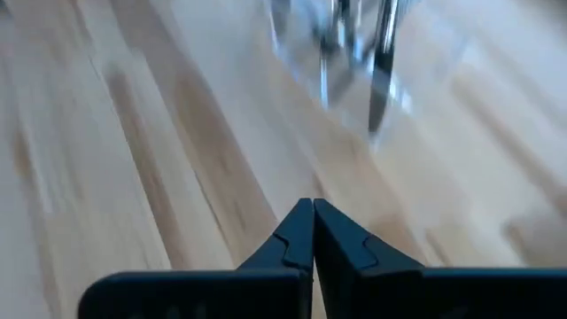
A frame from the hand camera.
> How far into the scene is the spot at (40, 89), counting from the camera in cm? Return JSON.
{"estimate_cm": 26.8}
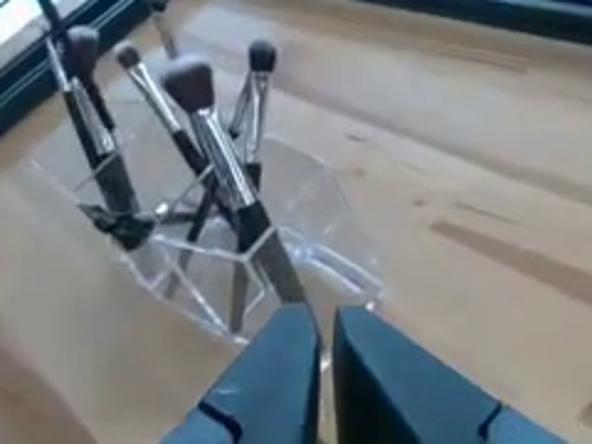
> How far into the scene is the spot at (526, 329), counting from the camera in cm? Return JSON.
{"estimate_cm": 32.0}
